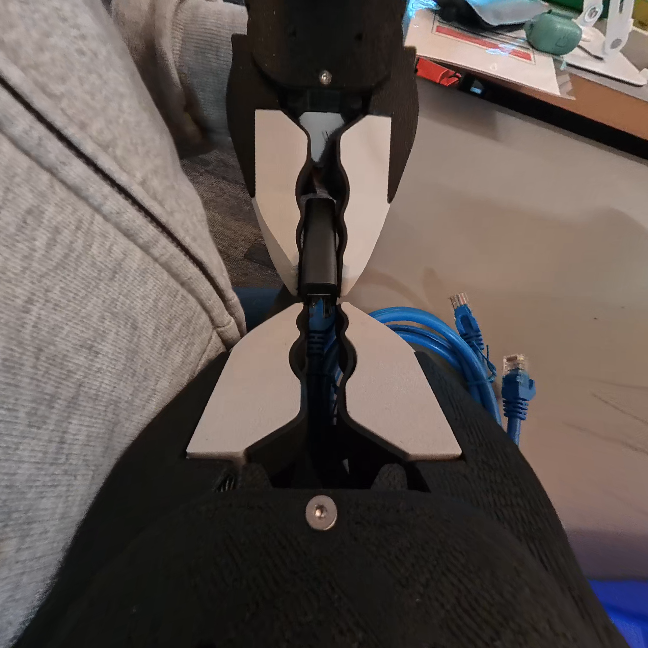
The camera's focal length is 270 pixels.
(1) From the camera, how far is the blue ethernet plug near (317, 326)?
a: 13.0 centimetres
b: 6.7 centimetres
Solution: a
(2) Find the depth of pixel (199, 453).
a: 4.2 centimetres
b: 6.4 centimetres
c: 1.8 centimetres
d: 2.7 centimetres
Solution: b
(3) What is the Euclidean distance between the blue ethernet plug near (317, 326) and pixel (312, 346)?
Solution: 1.0 centimetres
